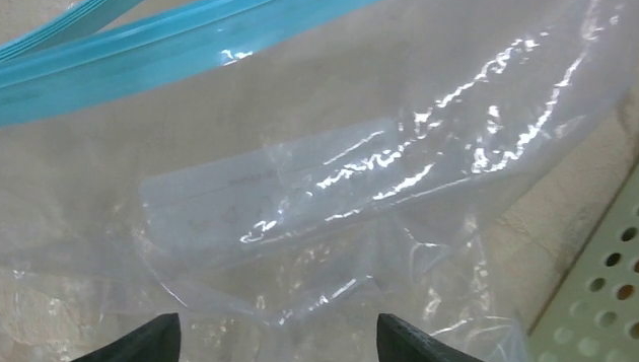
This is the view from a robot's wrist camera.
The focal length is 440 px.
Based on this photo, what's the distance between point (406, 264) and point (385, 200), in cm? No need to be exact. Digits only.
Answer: 4
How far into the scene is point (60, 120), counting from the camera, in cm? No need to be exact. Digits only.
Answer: 19
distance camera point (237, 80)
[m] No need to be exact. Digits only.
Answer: 0.21
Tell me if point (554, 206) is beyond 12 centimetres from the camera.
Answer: Yep.
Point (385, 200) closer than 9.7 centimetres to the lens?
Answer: Nope.
